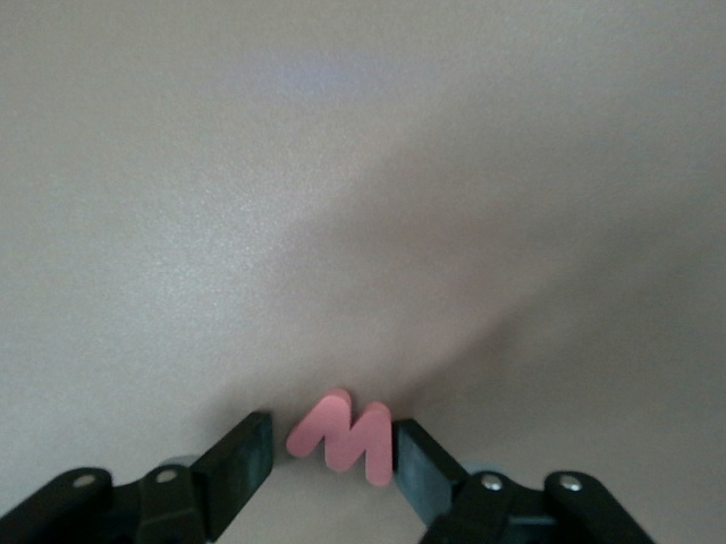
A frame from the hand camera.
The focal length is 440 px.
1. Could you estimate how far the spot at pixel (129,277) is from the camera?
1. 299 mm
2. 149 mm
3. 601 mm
2
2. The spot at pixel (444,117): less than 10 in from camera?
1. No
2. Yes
2
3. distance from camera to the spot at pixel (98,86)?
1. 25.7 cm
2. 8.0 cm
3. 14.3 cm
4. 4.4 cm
3
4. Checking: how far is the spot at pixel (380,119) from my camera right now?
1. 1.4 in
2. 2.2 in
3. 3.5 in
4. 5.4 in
4
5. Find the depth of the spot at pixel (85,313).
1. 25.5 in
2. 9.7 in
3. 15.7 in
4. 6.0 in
4
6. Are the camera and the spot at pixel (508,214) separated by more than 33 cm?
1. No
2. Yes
1
